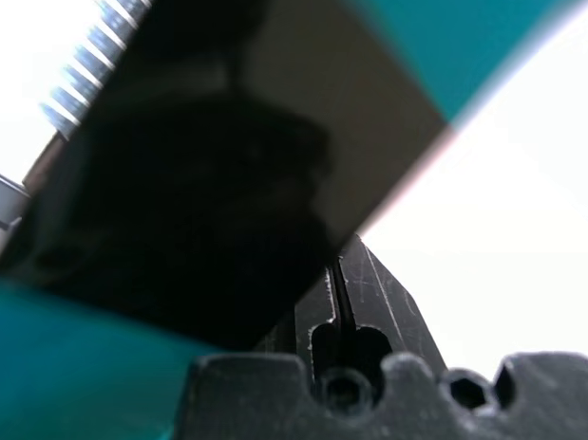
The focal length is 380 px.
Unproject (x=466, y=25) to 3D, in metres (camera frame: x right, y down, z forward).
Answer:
(0.028, -0.032, 0.061)

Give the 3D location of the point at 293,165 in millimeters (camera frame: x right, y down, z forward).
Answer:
(0, -10, 67)

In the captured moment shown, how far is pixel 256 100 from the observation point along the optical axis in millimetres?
60

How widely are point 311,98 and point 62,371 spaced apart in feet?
0.237

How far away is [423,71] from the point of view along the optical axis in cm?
6.3

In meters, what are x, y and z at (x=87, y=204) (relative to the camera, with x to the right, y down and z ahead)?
(-0.033, -0.003, 0.059)

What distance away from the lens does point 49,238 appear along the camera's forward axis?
0.059 metres

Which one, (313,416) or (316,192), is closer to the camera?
(313,416)

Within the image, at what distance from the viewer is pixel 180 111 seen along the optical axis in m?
0.057

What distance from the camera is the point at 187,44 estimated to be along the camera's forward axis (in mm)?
53

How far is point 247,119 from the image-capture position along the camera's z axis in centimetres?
6.1

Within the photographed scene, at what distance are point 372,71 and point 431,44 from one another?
0.035ft

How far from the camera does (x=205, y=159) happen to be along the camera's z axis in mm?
62

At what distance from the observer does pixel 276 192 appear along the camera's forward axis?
69mm

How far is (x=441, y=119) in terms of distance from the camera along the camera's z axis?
2.67 inches

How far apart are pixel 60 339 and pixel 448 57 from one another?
0.087 m

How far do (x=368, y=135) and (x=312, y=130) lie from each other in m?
0.011

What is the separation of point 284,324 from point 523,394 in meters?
0.039
